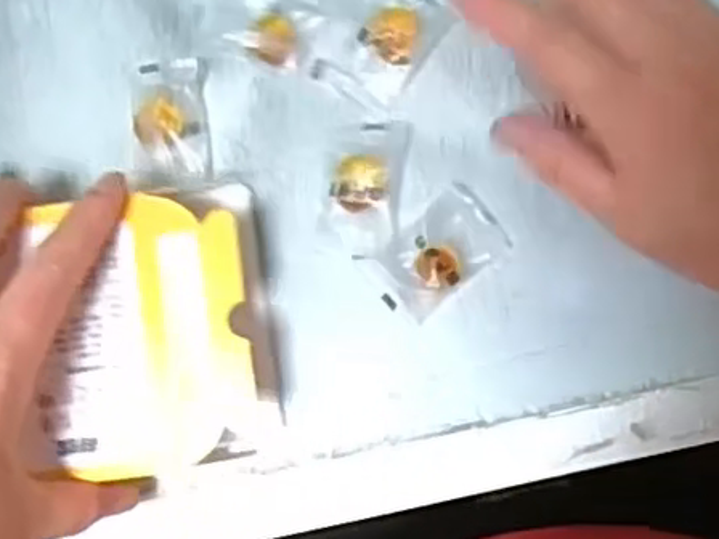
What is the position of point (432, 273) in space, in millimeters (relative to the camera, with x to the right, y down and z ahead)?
(29, 2, 388)

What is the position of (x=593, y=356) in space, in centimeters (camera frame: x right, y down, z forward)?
(9.3, 3.5, 39.1)

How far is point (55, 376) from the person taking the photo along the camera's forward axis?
0.37 m

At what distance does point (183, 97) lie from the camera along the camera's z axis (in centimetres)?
41.1

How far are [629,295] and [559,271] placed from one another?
29 millimetres

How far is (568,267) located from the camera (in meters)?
0.39

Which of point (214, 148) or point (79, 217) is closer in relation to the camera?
point (79, 217)

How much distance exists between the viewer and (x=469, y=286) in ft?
1.30

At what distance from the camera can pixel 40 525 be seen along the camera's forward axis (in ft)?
1.13

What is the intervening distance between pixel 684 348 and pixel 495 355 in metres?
0.07

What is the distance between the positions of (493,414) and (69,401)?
164mm

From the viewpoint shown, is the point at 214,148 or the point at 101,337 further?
the point at 214,148

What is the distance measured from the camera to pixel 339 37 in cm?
41.1

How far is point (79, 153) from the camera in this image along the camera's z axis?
42.8 centimetres

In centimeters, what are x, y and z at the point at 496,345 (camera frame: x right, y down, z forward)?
(5.5, 3.1, 39.7)

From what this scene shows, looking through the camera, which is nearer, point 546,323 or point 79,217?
point 79,217

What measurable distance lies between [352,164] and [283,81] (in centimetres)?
4.8

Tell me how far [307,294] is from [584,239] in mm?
114

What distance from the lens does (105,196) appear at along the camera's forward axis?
0.36 metres

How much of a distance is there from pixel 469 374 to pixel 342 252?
7.1 centimetres

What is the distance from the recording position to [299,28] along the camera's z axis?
412 mm
